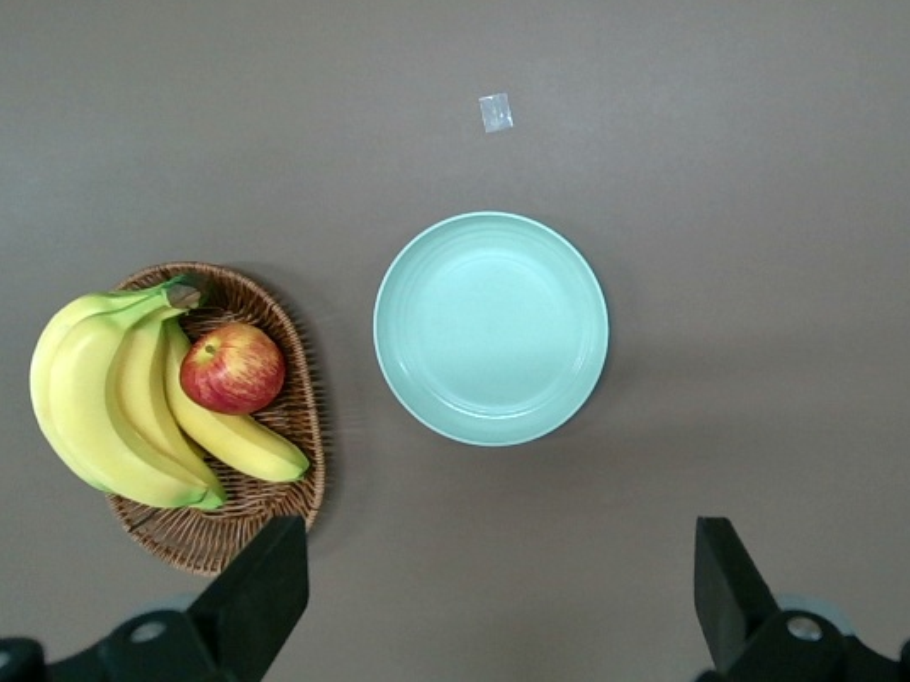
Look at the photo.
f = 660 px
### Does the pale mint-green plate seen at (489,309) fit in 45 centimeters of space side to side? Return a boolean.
true

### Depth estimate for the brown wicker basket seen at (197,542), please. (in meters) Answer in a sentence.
From where the picture was taken, the brown wicker basket seen at (197,542) is about 0.585 meters away.

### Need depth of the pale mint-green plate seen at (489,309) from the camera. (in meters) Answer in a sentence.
Seen from the camera, the pale mint-green plate seen at (489,309) lies at a depth of 0.565 meters.

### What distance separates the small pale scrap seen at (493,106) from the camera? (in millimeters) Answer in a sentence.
The camera is separated from the small pale scrap seen at (493,106) by 554 millimeters.

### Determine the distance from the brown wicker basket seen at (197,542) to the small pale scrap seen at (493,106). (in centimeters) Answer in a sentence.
A straight line from the brown wicker basket seen at (197,542) to the small pale scrap seen at (493,106) would be 46.7 centimeters long.

